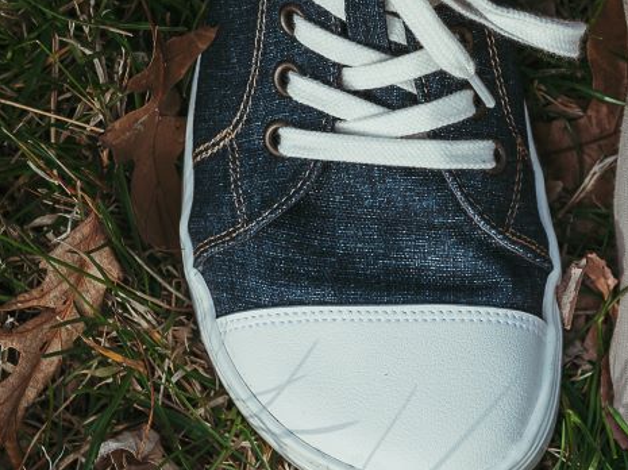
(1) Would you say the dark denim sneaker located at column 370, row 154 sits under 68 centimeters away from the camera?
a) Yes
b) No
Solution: a
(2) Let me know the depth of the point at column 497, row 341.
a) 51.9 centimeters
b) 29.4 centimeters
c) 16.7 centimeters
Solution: a
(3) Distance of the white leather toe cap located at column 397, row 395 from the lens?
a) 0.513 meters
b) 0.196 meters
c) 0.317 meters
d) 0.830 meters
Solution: a
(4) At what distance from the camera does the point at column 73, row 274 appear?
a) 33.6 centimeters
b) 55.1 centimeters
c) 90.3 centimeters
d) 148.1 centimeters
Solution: b
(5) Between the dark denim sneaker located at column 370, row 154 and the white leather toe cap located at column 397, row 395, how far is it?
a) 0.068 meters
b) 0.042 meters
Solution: a
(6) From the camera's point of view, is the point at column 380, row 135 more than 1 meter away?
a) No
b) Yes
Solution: a
